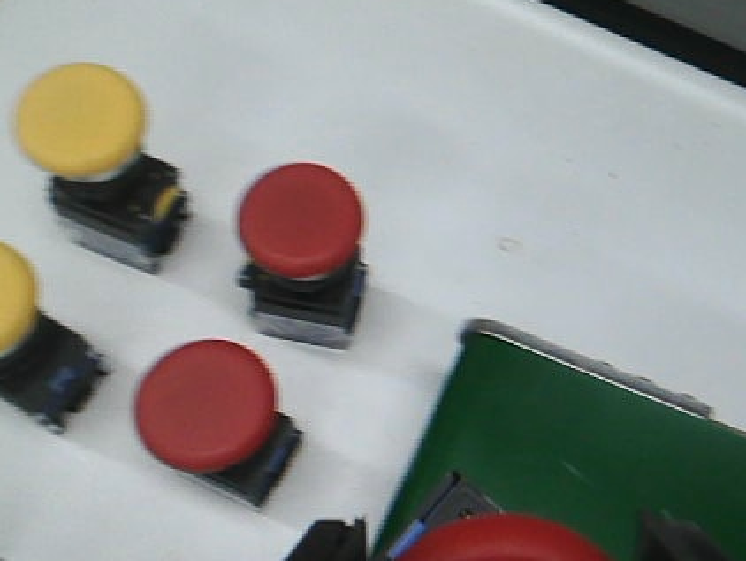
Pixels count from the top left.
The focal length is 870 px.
What's the range from the camera to the red button near column 205, row 397 in cm?

around 24.0 cm

Tell me how wide the red button near column 205, row 397 is. In cm, please.

around 3.7 cm

